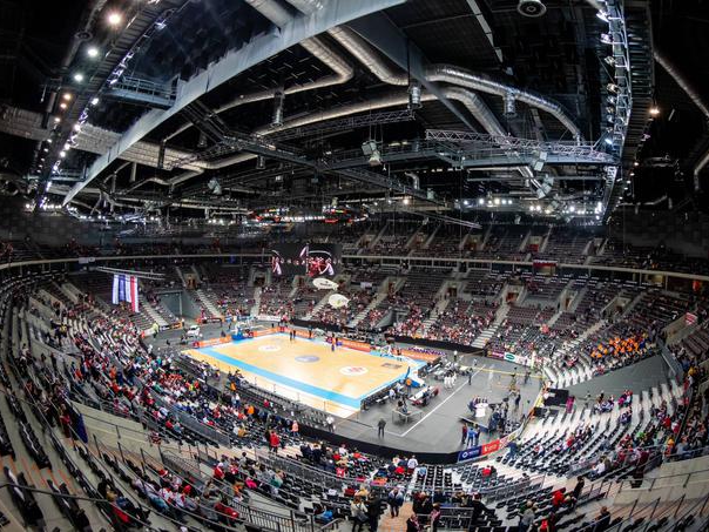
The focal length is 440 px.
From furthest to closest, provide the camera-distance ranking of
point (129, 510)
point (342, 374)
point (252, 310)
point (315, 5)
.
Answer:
point (252, 310) → point (342, 374) → point (315, 5) → point (129, 510)

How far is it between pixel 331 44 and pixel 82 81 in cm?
722

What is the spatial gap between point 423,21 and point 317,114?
313 inches

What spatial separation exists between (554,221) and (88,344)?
43.4m

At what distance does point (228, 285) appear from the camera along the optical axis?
181 feet

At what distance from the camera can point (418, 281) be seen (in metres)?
48.1

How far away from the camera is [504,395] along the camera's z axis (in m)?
26.1

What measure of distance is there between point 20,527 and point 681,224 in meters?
42.7

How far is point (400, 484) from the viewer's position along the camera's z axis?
1457 centimetres

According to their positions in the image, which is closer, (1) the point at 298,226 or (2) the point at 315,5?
(2) the point at 315,5

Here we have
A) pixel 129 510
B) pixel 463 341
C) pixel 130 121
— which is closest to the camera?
pixel 129 510

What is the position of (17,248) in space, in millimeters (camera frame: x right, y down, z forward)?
(-28263, -1471, 37018)

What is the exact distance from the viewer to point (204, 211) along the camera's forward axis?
4899cm

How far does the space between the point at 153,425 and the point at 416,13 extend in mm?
15349

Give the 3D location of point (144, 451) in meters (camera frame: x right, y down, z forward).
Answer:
(-6.19, 5.49, 13.06)

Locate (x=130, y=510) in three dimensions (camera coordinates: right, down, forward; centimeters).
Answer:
(-395, 432, 781)

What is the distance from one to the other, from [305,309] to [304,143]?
27711 millimetres

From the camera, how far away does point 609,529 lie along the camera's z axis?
889cm

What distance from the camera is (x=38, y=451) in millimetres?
7840

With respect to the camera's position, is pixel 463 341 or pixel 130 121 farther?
pixel 463 341

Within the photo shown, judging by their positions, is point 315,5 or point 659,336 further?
point 659,336

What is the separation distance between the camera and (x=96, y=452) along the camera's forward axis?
10.9 meters

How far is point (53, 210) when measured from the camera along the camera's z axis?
130 feet
